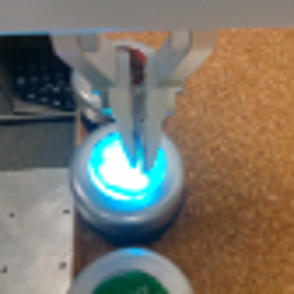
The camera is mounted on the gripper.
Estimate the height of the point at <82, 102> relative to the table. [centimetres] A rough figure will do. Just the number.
3
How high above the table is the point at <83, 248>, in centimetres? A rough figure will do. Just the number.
0
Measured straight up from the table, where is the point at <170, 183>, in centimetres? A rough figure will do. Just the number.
4
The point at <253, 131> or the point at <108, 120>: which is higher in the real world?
point at <108, 120>
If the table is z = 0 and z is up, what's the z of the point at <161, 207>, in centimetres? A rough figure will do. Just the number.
3
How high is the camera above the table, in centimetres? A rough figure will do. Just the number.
22
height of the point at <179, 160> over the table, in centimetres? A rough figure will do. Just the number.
4
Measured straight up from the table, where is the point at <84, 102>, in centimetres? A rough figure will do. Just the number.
3
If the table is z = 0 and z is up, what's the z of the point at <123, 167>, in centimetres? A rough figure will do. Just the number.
5
